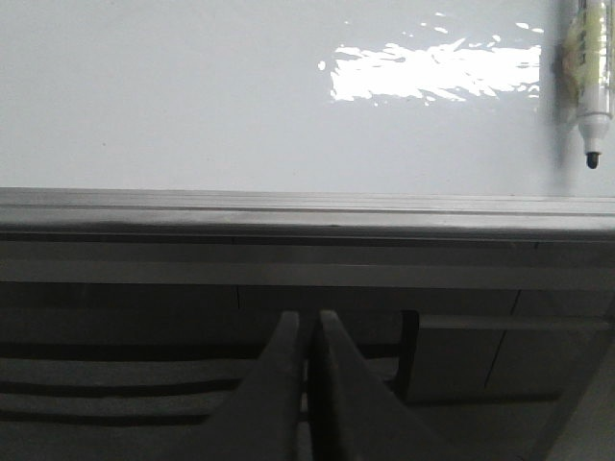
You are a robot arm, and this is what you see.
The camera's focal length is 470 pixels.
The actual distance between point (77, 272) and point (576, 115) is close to 28.0 cm.
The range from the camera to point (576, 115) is 24.5 cm.
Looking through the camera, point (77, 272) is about 26.8 cm away.
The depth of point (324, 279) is 27.4 cm.
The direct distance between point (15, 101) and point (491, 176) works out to 25.4 cm.
